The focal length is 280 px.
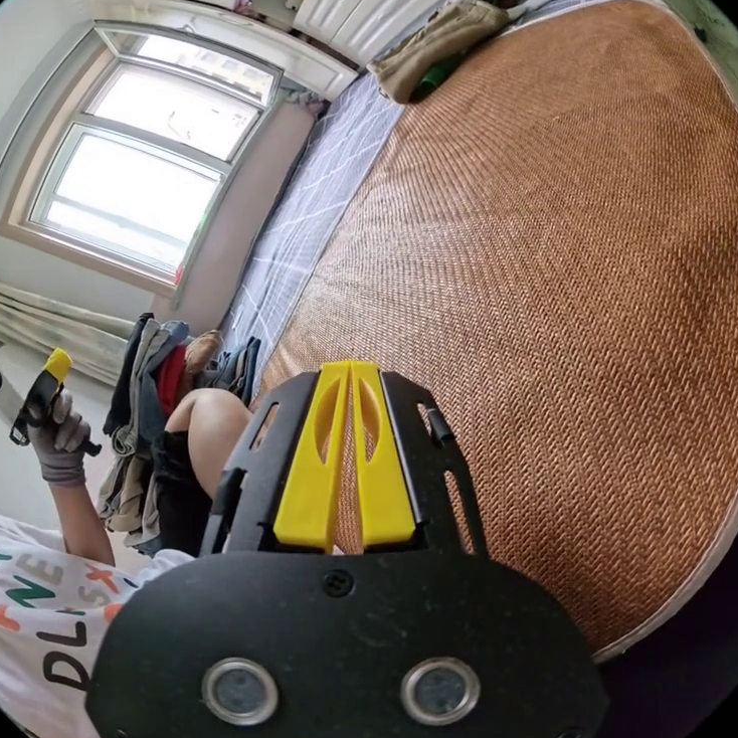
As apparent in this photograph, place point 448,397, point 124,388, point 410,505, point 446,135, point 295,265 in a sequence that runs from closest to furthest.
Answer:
point 410,505 → point 448,397 → point 446,135 → point 124,388 → point 295,265

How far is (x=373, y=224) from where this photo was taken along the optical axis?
42.8cm

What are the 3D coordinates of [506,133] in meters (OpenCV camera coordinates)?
(0.162, -0.272, 0.238)

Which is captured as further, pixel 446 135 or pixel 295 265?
pixel 295 265

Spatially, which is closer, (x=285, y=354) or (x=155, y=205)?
(x=285, y=354)

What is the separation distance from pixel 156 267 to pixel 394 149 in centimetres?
201.5

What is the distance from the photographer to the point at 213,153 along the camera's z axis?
156.5 cm

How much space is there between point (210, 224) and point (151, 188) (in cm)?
71.8

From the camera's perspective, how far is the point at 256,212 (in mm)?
1670

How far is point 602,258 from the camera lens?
0.14m

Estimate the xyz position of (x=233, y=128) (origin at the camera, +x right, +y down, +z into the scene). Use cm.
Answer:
(-102.2, -185.0, 154.7)

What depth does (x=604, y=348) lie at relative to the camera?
13.3 cm

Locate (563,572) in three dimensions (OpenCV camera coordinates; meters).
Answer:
(0.107, 0.110, 0.108)

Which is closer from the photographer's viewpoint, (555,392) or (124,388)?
(555,392)

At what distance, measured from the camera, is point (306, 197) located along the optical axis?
1008mm

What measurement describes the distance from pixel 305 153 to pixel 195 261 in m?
1.07

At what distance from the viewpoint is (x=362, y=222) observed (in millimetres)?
464

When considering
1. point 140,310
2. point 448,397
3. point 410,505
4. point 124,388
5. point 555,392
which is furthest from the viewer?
point 140,310

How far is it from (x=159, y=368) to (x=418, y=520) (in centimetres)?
68.5

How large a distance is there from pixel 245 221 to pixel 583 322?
2042 mm

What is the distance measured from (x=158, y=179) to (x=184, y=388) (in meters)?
2.06

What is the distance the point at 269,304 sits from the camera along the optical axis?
793mm

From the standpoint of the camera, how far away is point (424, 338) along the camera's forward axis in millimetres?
261
